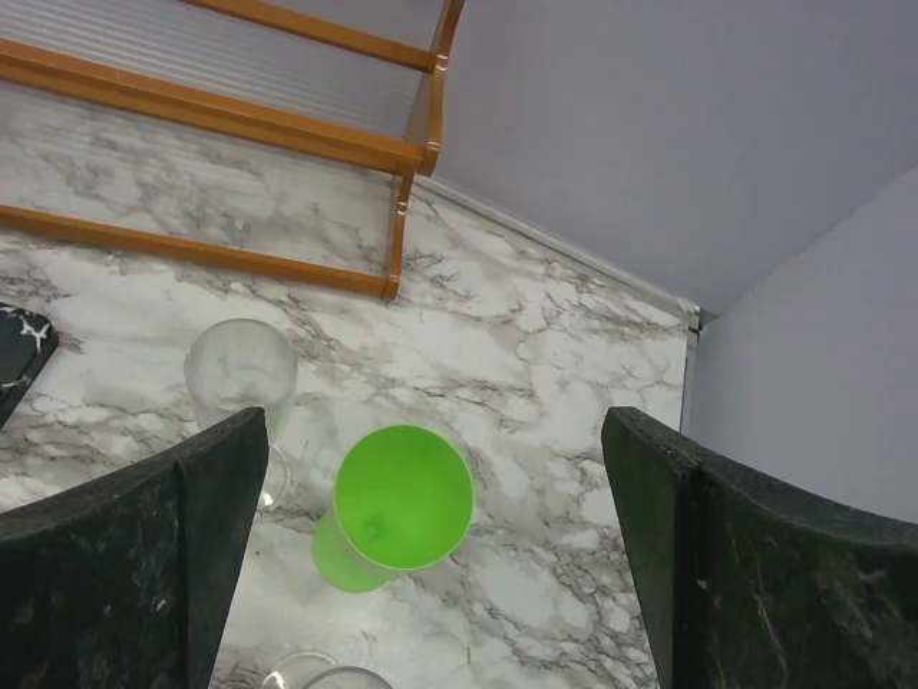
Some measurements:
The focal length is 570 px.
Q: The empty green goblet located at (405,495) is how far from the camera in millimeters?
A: 388
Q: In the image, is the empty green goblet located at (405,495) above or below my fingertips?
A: below
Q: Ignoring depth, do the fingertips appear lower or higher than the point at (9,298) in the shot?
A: lower
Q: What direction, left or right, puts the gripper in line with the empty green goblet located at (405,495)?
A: left
